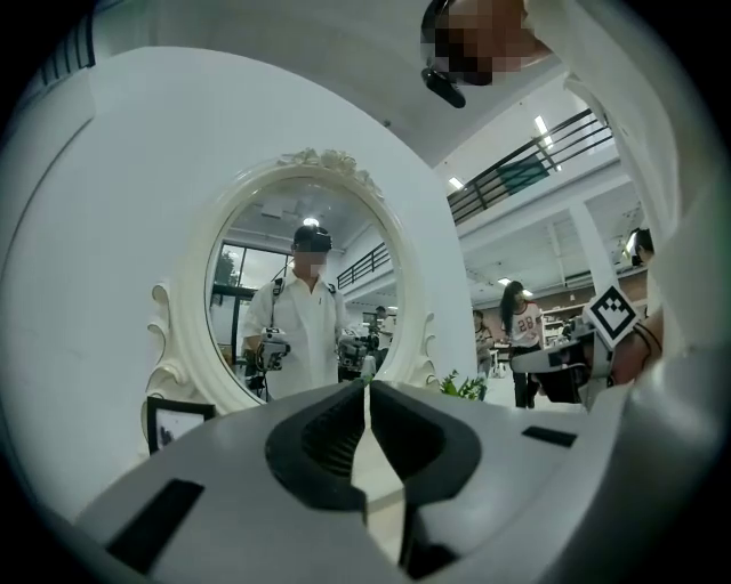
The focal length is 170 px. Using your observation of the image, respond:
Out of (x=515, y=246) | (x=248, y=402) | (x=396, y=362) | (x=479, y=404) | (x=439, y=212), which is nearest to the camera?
(x=479, y=404)

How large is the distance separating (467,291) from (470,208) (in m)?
2.96

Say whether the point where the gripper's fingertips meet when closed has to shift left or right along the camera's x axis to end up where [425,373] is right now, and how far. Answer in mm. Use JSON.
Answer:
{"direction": "right", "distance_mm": 154}

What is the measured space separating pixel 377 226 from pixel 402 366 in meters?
0.41

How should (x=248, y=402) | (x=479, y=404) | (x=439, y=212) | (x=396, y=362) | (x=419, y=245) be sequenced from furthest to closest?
(x=439, y=212) → (x=419, y=245) → (x=396, y=362) → (x=248, y=402) → (x=479, y=404)

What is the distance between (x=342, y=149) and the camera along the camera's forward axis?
483 mm

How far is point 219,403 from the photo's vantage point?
19.2 centimetres

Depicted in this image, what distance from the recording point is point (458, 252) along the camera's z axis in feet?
2.59

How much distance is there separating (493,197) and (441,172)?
281.8 cm

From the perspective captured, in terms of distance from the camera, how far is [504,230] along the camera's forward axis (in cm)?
209.4

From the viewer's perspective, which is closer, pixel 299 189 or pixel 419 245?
pixel 299 189

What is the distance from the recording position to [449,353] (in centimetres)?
53.8

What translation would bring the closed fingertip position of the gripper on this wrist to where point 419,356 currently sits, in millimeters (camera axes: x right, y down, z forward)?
(134, 113, 314)

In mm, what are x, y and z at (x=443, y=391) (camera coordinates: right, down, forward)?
(187, 236, 358)

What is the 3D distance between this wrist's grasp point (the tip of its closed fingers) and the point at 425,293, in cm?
43.5

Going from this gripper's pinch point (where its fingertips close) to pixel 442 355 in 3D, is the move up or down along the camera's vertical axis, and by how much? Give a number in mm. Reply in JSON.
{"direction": "down", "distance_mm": 148}

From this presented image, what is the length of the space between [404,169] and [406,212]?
0.32 metres

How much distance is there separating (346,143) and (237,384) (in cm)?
77.7

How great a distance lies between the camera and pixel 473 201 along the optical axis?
270.2 centimetres

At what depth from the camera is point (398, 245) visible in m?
0.51

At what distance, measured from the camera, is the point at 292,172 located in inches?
14.54

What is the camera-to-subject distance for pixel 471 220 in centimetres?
252.3

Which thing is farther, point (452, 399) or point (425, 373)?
point (425, 373)

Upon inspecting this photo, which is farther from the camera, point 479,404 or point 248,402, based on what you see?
point 248,402

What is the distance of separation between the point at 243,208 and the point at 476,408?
475mm

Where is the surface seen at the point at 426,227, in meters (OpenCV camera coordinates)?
(0.246, -0.264, 0.646)

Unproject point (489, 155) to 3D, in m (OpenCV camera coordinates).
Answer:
(3.388, -3.765, 3.332)
